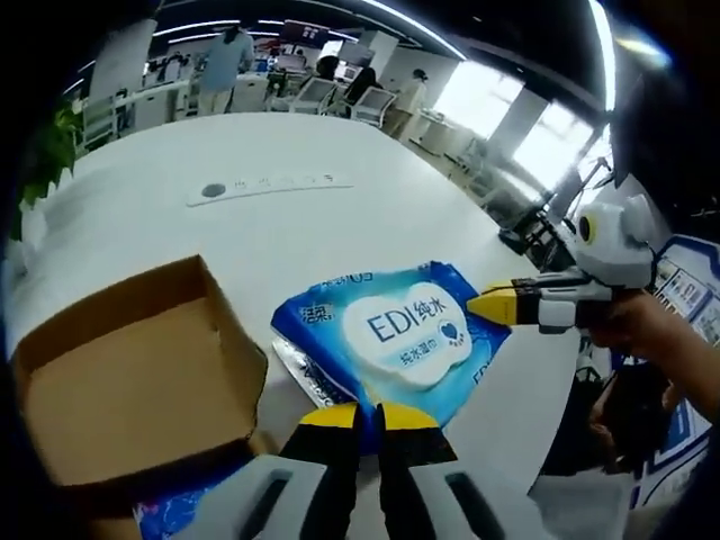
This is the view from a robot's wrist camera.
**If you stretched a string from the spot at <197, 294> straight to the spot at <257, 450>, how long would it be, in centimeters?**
15.6

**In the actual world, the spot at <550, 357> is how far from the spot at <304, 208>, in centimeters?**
50.5

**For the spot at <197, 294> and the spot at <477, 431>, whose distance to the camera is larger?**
spot at <477, 431>

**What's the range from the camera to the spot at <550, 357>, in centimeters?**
34.5

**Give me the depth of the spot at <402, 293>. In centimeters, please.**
17.1

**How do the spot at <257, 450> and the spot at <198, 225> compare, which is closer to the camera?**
spot at <257, 450>

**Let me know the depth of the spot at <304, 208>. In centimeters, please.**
32.6

